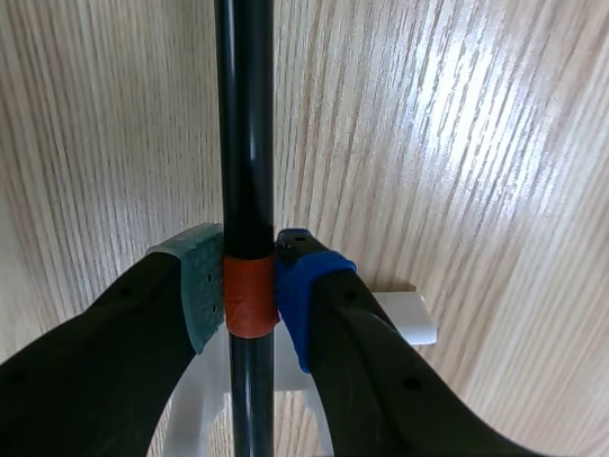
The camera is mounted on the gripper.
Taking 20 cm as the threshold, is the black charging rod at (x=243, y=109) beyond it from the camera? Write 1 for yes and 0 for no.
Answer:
0
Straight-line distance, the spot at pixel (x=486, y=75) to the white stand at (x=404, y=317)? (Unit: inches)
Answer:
3.1 in
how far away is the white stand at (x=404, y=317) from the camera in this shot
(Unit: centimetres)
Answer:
14.5 cm
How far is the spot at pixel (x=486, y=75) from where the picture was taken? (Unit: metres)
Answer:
0.125 m
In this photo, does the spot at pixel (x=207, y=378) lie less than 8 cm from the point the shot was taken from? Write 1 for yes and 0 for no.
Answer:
0
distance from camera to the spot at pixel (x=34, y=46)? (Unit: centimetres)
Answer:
10.9 cm
